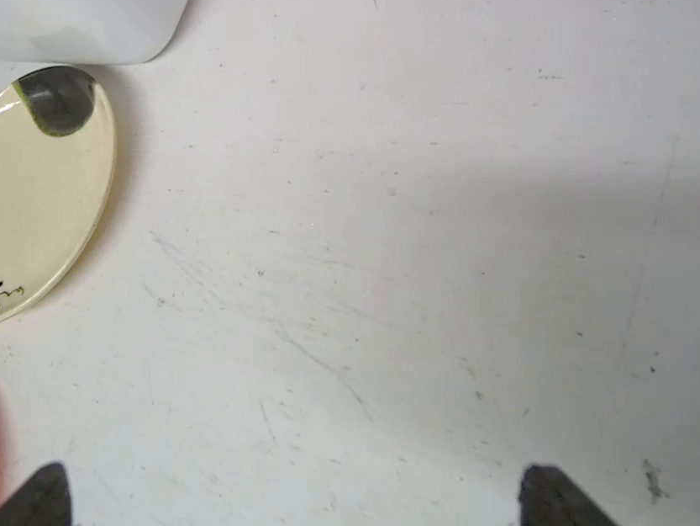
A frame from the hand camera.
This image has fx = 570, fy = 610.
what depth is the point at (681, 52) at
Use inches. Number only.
8.8

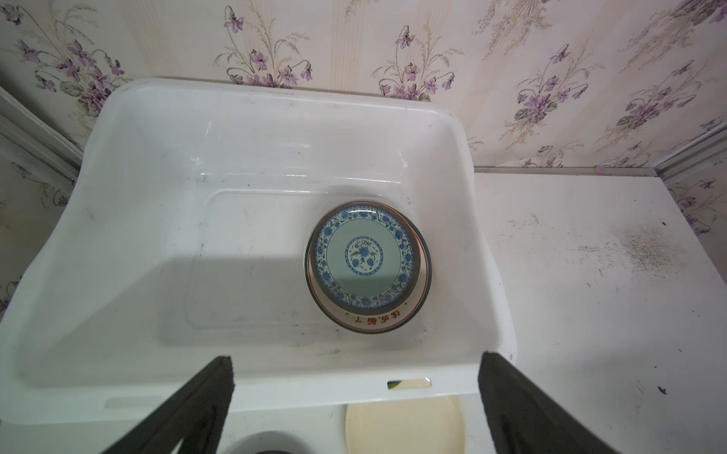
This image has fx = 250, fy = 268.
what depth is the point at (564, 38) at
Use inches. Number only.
13.8

